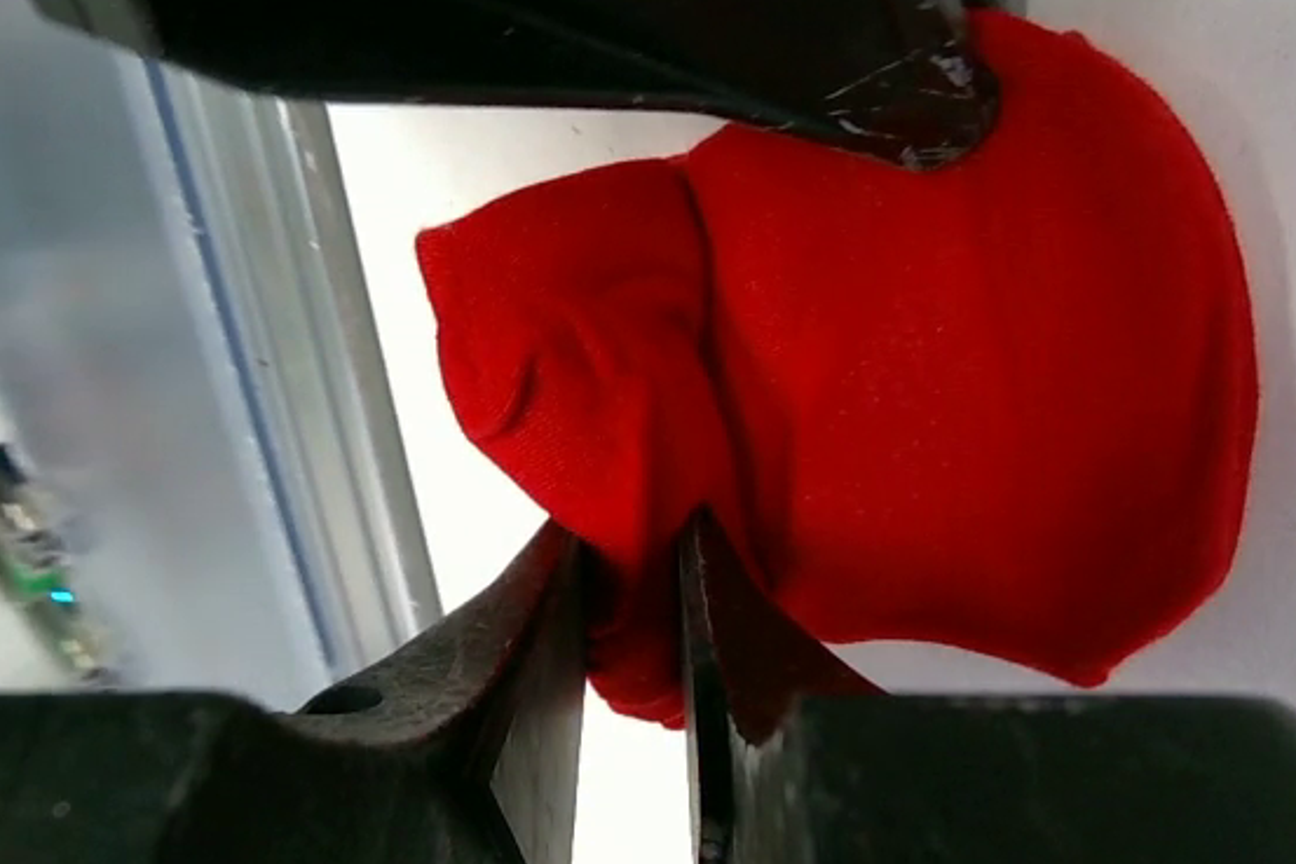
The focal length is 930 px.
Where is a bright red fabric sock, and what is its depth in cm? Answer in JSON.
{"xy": [957, 392], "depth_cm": 11.0}
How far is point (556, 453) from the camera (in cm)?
12.3
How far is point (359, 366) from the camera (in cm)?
23.5
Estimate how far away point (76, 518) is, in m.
0.570
